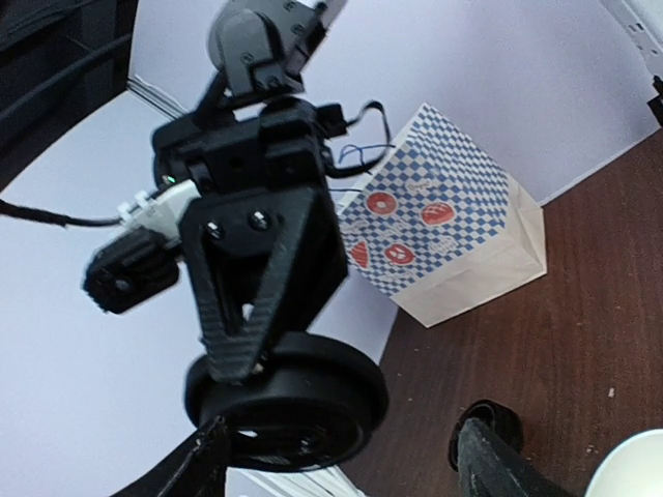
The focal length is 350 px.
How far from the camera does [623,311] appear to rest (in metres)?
0.30

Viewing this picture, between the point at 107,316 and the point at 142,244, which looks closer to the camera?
the point at 142,244

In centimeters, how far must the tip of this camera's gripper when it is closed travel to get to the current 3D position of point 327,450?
4.8

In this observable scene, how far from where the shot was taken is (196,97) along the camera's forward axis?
2.435 feet

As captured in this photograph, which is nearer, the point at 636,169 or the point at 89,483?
the point at 636,169

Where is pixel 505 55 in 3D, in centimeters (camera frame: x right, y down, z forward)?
(25.6, -31.7, 44.0)

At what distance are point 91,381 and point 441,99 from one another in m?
0.80

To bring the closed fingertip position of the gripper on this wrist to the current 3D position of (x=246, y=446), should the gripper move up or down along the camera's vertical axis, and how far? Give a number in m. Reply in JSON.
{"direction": "down", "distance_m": 0.024}

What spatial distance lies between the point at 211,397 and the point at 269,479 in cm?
33.0

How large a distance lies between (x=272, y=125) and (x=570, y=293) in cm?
42.6

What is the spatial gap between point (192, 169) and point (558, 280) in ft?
1.53

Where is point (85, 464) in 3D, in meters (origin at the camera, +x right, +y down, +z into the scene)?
(-0.454, 0.365, 0.431)

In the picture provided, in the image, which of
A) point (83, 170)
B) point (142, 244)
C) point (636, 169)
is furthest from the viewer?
point (83, 170)

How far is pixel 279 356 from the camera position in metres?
0.11

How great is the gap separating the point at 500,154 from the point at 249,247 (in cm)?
57.2

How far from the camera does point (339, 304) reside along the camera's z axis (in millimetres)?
806

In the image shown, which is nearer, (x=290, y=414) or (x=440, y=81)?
(x=290, y=414)

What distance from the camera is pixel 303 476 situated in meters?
0.35

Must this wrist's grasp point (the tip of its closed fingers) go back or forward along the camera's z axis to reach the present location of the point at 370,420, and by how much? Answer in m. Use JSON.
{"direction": "forward", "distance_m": 0.032}

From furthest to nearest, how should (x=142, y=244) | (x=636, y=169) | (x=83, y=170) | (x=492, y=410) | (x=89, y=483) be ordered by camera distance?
(x=83, y=170) → (x=89, y=483) → (x=636, y=169) → (x=492, y=410) → (x=142, y=244)

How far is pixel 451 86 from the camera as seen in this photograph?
0.52 meters

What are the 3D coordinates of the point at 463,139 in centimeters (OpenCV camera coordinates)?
(19.3, -18.8, 50.4)

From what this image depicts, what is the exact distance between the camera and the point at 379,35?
497mm

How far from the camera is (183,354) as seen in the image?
0.60m

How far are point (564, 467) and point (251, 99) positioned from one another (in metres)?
0.41

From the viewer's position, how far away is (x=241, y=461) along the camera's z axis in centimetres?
12.8

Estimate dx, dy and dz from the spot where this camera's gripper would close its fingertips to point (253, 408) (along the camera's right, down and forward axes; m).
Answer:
(-0.031, -0.002, 0.015)
